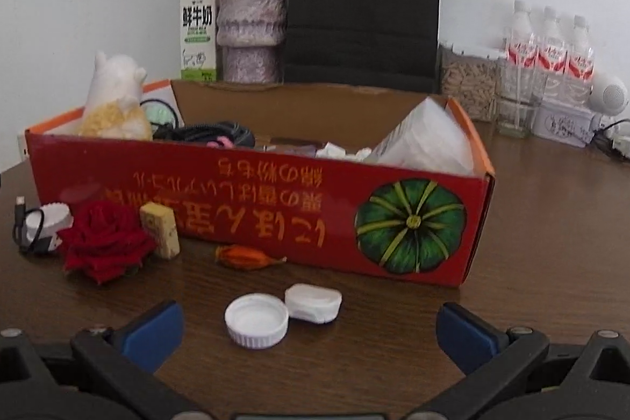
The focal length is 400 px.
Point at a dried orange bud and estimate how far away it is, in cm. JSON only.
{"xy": [240, 257], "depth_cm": 22.9}
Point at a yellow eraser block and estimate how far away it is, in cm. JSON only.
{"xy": [159, 219], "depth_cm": 22.7}
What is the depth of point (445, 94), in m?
0.619
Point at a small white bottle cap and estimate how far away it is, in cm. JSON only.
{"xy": [257, 318], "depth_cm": 18.4}
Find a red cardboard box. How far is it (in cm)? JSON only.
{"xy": [332, 213], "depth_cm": 21.7}
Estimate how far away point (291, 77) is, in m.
0.665
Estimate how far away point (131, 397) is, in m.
0.061
